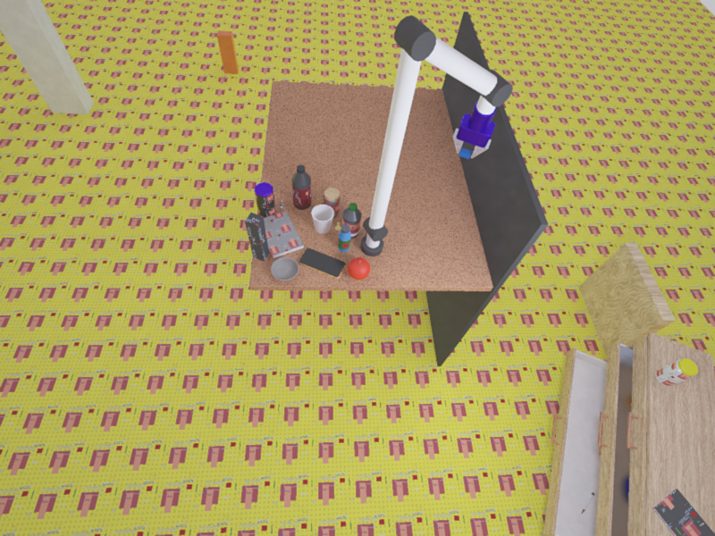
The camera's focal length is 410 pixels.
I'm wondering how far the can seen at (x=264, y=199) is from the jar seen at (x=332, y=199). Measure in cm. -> 24
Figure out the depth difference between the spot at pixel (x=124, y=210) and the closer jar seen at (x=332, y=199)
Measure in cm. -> 102
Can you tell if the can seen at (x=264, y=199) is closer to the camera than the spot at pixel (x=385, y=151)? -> No
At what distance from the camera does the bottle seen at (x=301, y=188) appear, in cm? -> 147
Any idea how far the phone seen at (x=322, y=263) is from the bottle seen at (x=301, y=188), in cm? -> 28
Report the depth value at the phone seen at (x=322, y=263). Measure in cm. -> 143
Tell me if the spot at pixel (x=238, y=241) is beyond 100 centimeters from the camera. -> Yes
